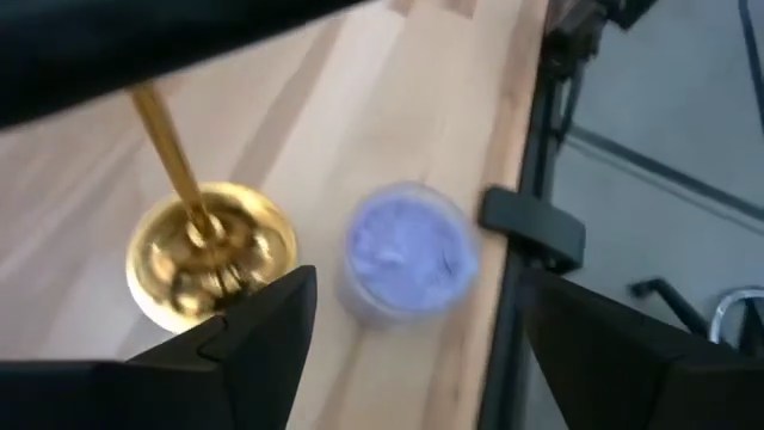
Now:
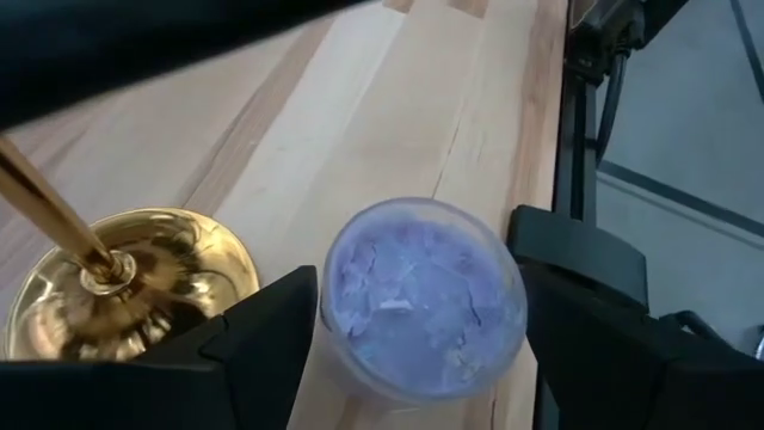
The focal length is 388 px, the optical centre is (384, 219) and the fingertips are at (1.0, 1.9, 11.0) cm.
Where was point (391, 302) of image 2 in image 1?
[389, 255]
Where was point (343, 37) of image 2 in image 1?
[354, 35]
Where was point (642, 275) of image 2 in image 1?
[580, 242]
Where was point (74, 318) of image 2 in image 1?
[179, 256]
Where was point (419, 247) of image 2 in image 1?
[410, 219]
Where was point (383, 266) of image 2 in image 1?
[385, 231]
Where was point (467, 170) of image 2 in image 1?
[451, 156]
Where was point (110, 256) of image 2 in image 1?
[208, 219]
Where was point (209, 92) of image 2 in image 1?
[248, 84]
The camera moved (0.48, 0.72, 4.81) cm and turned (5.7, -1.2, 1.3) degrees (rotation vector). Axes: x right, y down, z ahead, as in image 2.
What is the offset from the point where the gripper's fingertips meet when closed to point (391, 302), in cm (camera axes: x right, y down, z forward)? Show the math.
In image 1: (389, 255)
Lens distortion: small
Corrected for the turn = (389, 255) rotated by (-5.7, 1.2, -1.3) degrees = (399, 294)
Disparity in x = 399 - 391 = 8 px, too small to triangulate
Depth ≈ 9.5 cm
Right of the camera = (x - centre x) · depth / focal length = (391 - 384) · 9.5 / 388 = 0.2 cm
Down from the camera = (y - centre y) · depth / focal length = (302 - 219) · 9.5 / 388 = 2.0 cm
From the fingertips = (right, down, depth) - fingertips = (0.2, 2.0, 9.5) - (1.0, 1.9, 11.0) = (-0.8, 0.1, -1.5) cm
Between the fingers? yes
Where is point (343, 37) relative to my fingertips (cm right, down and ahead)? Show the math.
In image 1: (354, 35)
Lens distortion: small
Corrected for the turn = (354, 35) rotated by (-5.7, 1.2, -1.3) degrees = (360, 81)
Disparity in y = 81 - 37 = 44 px
Pixels from centre = 81 - 219 = -138 px
Depth = (focal length · move down - pixels from centre · move ahead) / disparity = (388 · 0.72 - (-138) · 4.81) / 44 = (279.36 - (-663.78)) / 44 = 943.14 / 44 = 21.4 cm
Right of the camera = (x - centre x) · depth / focal length = (343 - 384) · 21.4 / 388 = -2.3 cm
Down from the camera = (y - centre y) · depth / focal length = (37 - 219) · 21.4 / 388 = -10.0 cm
From the fingertips = (right, down, depth) - fingertips = (-2.3, -10.0, 21.4) - (1.0, 1.9, 11.0) = (-3.3, -11.9, 10.4) cm
Between the fingers? no
